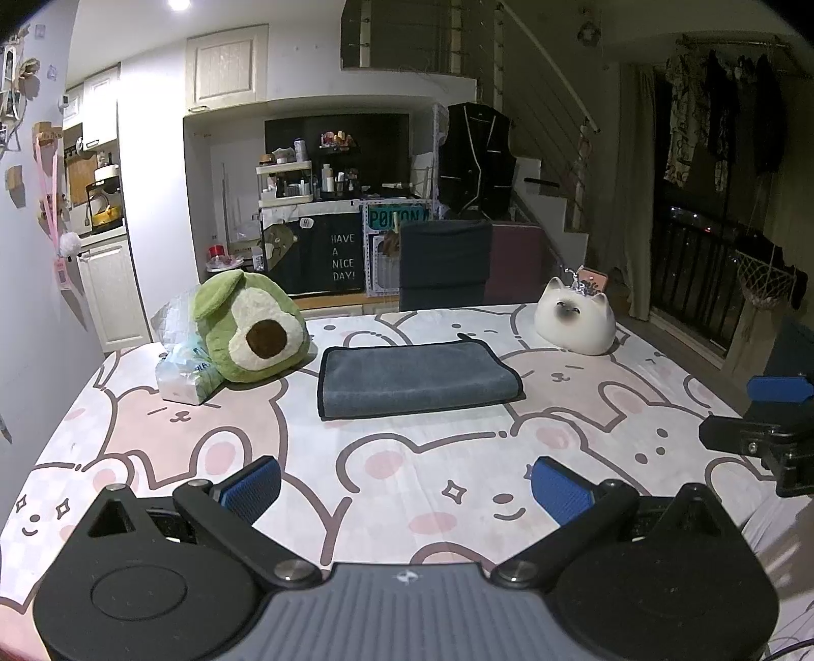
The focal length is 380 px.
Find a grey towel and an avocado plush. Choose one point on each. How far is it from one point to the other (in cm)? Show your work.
Grey towel: at (414, 379), depth ≈ 58.1 cm
Avocado plush: at (249, 328), depth ≈ 55.5 cm
Gap across the image ≈ 27.0 cm
Depth gap = 58.1 - 55.5 = 2.6 cm
Straight-line distance = √(gap across the image² + depth gap²) = √(27.0² + 2.6²) = 27.1 cm
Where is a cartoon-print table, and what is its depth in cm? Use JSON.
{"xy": [417, 488], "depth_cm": 41.0}
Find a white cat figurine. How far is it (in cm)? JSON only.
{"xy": [575, 323], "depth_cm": 65.9}
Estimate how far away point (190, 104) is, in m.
1.428
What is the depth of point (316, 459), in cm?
44.5
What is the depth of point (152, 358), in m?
0.652
